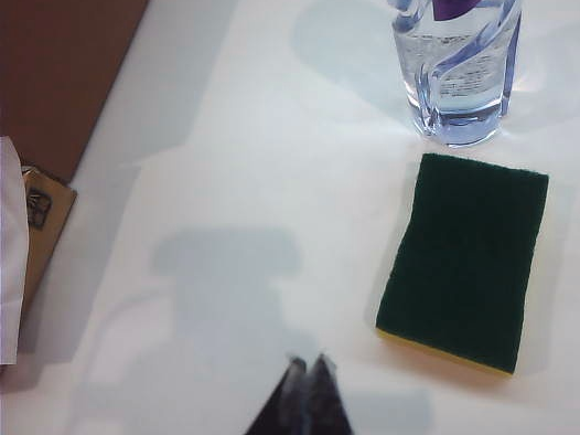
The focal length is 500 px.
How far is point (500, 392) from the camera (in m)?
0.253
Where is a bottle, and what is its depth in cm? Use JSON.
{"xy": [454, 28], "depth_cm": 20.9}
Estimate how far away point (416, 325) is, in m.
0.249
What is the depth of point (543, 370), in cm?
25.3
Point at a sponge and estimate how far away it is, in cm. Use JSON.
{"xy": [465, 258], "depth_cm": 25.7}
